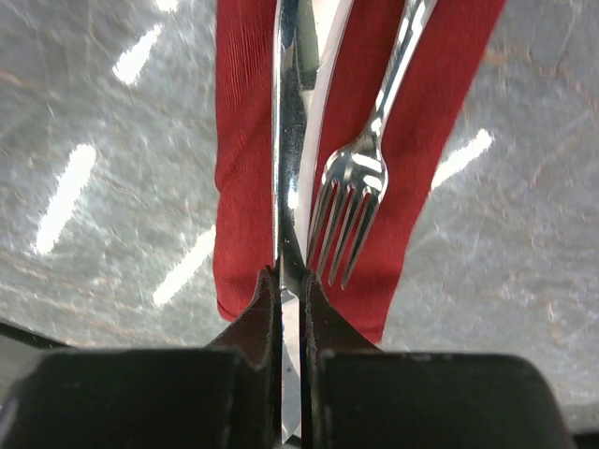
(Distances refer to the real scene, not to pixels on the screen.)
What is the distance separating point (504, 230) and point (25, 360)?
0.35 meters

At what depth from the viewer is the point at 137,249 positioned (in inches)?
8.07

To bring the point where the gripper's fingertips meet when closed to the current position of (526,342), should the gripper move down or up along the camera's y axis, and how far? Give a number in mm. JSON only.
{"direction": "down", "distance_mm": 58}

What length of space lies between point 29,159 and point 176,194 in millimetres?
70

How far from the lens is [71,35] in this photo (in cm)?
13.7

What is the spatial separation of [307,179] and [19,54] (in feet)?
0.41

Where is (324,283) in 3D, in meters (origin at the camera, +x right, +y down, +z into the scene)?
(0.013, 0.029, 0.182)

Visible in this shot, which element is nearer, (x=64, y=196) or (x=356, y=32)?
(x=356, y=32)

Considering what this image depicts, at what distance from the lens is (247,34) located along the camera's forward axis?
0.426 ft

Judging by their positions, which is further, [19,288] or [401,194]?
[19,288]

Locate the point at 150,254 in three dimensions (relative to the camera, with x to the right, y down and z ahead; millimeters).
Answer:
(-84, 17, 207)

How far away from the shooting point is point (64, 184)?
0.18m

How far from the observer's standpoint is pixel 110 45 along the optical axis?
13.8cm

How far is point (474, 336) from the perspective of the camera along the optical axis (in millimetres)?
241

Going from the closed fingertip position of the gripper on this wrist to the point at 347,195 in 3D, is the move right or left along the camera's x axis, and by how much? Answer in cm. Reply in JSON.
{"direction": "right", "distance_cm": 2.3}

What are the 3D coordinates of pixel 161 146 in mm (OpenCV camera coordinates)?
(-61, -36, 164)

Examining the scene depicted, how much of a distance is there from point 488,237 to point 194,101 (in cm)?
15.7

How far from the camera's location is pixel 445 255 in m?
0.20

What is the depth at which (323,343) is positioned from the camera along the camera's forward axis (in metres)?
0.08

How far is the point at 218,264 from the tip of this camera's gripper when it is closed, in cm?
5.7

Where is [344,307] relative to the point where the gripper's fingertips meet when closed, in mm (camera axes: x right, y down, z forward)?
(26, 22, 41)

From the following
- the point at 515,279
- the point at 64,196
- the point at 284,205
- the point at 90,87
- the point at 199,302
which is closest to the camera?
the point at 284,205

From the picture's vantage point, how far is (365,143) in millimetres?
148

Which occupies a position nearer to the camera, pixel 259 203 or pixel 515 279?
pixel 259 203

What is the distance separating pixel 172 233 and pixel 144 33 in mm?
98

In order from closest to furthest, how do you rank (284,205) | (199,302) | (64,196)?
1. (284,205)
2. (64,196)
3. (199,302)

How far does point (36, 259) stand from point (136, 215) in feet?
0.26
